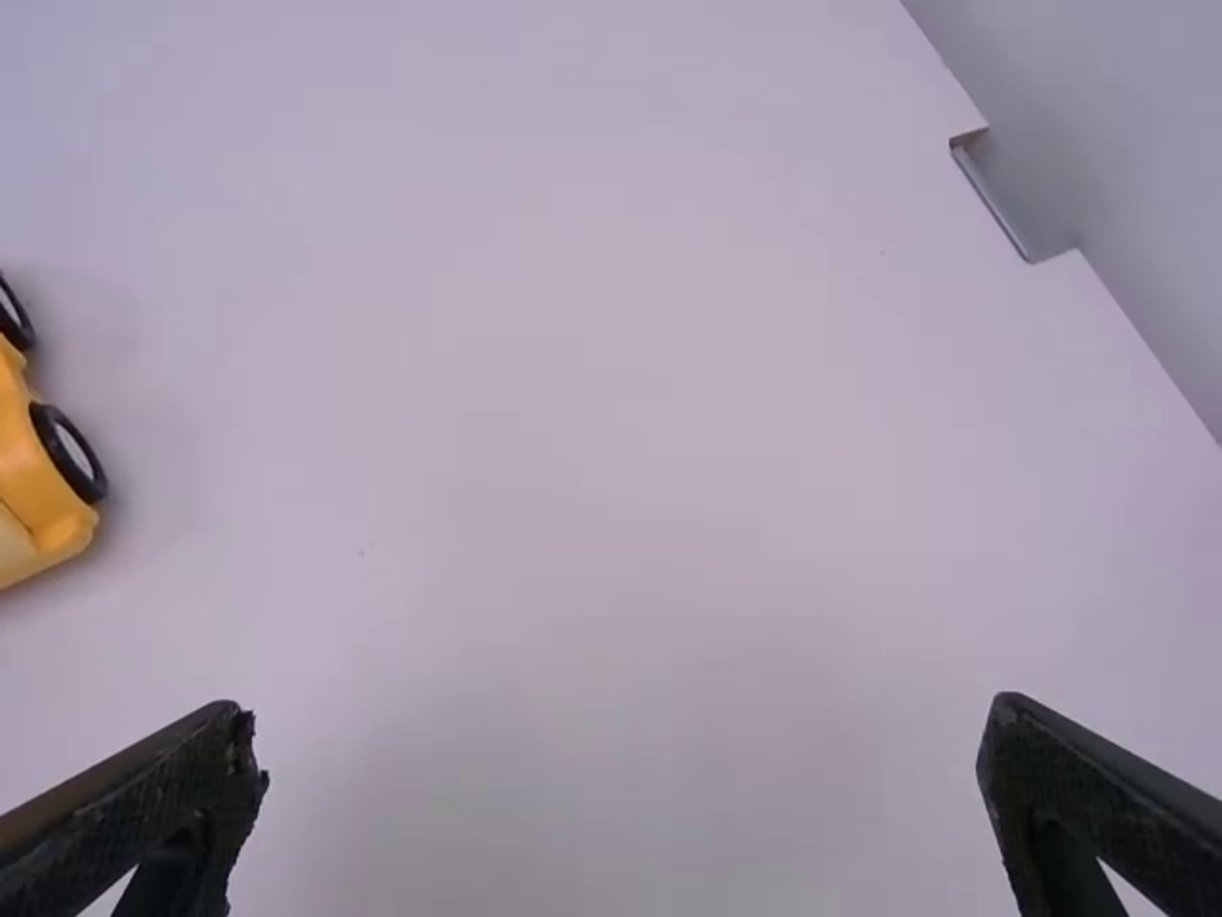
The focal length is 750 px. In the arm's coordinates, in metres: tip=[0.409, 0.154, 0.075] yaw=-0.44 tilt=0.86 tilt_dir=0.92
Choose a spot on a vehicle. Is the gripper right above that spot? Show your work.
Vehicle: pixel (52, 478)
Going straight down, the gripper lands at: (520, 756)
Error right in the image ≈ -0.113 m
Error up in the image ≈ 0.059 m
Image right, in the arm's axes = (cos(yaw), sin(yaw)) = (cos(-0.44), sin(-0.44)) = (0.905, -0.426)
Image up, in the arm's axes = (-sin(yaw), cos(yaw)) = (0.426, 0.905)
Move = error right × image right + error up × image up = -0.113 × (0.905, -0.426) + 0.059 × (0.426, 0.905) = (-0.077, 0.102) m
New position = tip + move = (0.409, 0.154) + (-0.077, 0.102) = (0.332, 0.256) m
Length of the move = √((-0.077)² + 0.102²) = 0.128 m
Lined up (within 0.02 m)? 0.128 ≥ 0.02, so no
